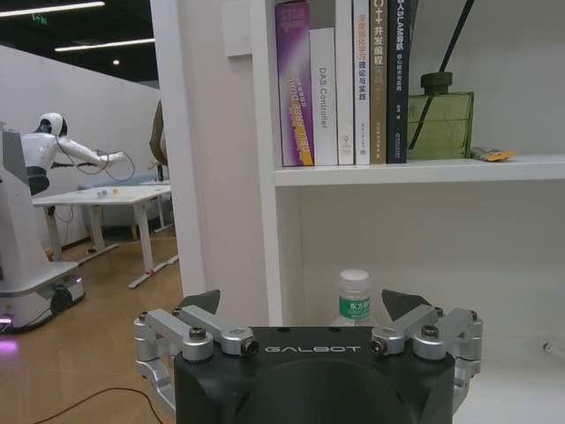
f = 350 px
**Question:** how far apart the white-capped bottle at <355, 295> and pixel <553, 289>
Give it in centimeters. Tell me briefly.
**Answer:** Straight-line distance, the white-capped bottle at <355, 295> to pixel <553, 289>: 42.8 centimetres.

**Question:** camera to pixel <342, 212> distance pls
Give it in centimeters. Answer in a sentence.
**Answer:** Measured from the camera, pixel <342, 212> is 65.4 centimetres away.

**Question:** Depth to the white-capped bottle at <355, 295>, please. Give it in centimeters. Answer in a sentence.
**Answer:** In camera coordinates, the white-capped bottle at <355, 295> has a depth of 45.1 centimetres.

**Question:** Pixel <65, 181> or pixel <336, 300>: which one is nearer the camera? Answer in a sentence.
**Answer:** Between pixel <65, 181> and pixel <336, 300>, the one more in the foreground is pixel <336, 300>.

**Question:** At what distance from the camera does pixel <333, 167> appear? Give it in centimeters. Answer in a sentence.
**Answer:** The photo places pixel <333, 167> at a depth of 43.4 centimetres.

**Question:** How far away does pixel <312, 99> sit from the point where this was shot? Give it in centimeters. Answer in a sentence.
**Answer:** The photo places pixel <312, 99> at a depth of 44.6 centimetres.

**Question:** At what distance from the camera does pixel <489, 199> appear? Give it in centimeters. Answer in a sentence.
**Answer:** The z-distance from the camera to pixel <489, 199> is 60.5 centimetres.

